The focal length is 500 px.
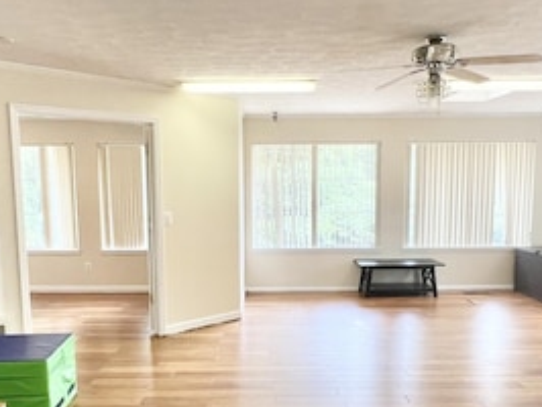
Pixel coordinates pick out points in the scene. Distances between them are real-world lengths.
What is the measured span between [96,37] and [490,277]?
20.7 ft

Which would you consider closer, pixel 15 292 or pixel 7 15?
pixel 7 15

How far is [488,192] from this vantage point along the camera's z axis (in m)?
7.39

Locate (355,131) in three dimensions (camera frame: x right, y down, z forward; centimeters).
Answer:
(118, -97, 726)

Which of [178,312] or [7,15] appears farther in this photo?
[178,312]

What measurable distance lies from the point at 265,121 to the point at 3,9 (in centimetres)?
464

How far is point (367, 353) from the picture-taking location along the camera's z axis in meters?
4.50

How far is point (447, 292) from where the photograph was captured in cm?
722

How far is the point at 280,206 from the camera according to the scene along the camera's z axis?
7291 millimetres

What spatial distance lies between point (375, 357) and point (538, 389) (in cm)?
128

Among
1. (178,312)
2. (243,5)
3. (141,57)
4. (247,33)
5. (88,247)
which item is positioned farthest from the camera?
(88,247)

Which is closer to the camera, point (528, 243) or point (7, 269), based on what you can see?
point (7, 269)

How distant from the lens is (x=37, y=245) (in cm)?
702

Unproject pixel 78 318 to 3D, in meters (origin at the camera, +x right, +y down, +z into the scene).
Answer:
(-2.28, 1.39, 5.77)

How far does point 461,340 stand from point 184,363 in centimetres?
269

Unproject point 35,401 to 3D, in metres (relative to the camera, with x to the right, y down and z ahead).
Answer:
(-1.44, 1.22, 2.93)

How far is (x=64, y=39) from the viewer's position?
11.0 feet

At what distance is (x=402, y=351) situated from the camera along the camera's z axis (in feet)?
15.0

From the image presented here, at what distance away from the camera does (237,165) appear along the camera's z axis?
5589 millimetres

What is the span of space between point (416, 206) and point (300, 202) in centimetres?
170

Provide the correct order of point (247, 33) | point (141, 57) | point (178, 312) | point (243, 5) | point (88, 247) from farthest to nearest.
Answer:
point (88, 247) → point (178, 312) → point (141, 57) → point (247, 33) → point (243, 5)

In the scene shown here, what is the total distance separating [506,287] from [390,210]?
6.78 ft

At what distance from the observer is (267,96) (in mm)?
5546
